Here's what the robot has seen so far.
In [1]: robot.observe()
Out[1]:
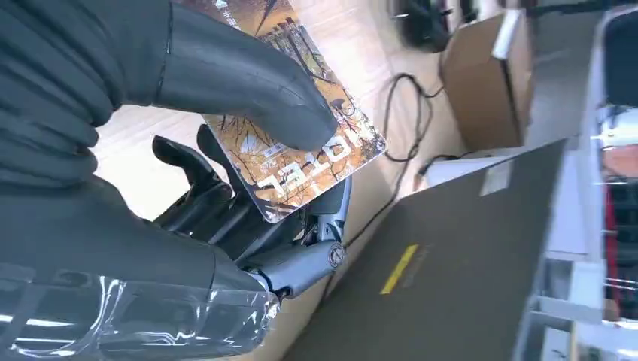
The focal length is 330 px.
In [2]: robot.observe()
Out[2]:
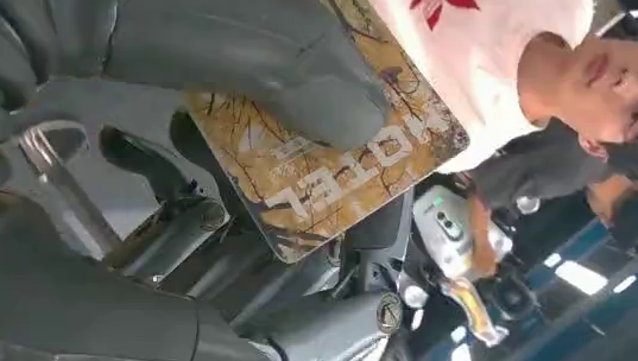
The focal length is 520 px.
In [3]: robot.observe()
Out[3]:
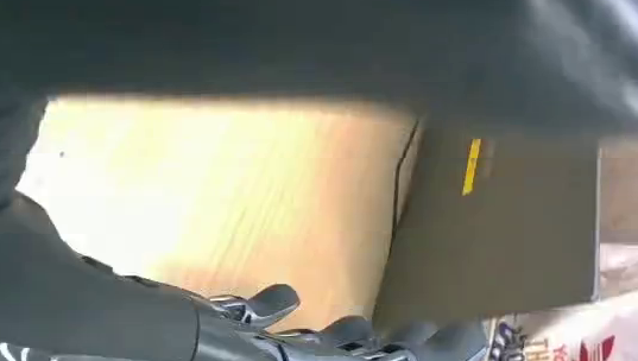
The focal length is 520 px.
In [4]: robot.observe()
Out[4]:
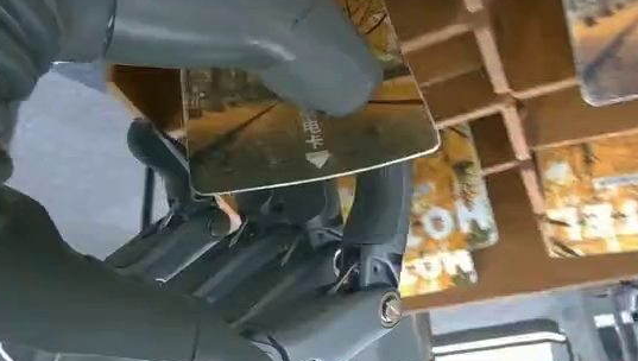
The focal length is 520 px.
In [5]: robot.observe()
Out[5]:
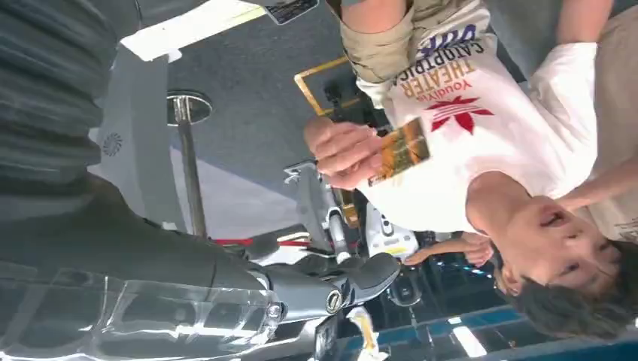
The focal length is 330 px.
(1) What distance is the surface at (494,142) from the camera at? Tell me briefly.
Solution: The camera depth at the surface at (494,142) is 67.5 centimetres.
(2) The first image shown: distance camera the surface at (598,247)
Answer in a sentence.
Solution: The camera is separated from the surface at (598,247) by 51.1 centimetres.
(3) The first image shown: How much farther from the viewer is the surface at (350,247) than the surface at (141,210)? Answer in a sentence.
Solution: The extra depth of the surface at (350,247) over the surface at (141,210) is 20.1 centimetres.
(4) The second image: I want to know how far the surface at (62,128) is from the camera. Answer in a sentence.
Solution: The distance between the lens and the surface at (62,128) is 203.3 centimetres.
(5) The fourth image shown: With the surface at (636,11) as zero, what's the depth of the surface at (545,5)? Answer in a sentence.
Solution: The front-to-back separation from the surface at (636,11) back to the surface at (545,5) is 3.1 centimetres.
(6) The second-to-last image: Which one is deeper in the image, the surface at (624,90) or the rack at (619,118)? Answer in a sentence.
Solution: For the rack at (619,118) versus the surface at (624,90), the deeper object is the rack at (619,118).
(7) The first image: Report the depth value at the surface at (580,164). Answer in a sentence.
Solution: The z-distance from the camera to the surface at (580,164) is 46.5 centimetres.
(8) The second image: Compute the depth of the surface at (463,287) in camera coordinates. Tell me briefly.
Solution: The camera depth at the surface at (463,287) is 192.6 centimetres.
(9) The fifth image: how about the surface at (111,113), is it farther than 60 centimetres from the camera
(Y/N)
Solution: Y
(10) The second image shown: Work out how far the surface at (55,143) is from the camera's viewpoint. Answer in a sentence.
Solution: The picture puts the surface at (55,143) at a depth of 207.7 centimetres.
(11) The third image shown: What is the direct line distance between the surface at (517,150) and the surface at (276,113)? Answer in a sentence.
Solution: Measured point to point, the surface at (517,150) and the surface at (276,113) are 23.2 centimetres apart.
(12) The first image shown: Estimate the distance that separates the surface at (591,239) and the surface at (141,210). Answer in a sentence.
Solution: The distance from the surface at (591,239) to the surface at (141,210) is 62.7 centimetres.
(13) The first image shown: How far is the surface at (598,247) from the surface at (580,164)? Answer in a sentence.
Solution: As the crow flies, the surface at (598,247) to the surface at (580,164) is 15.2 centimetres.
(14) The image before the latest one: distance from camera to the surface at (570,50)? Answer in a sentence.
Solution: The camera sees the surface at (570,50) at a depth of 15.2 centimetres.
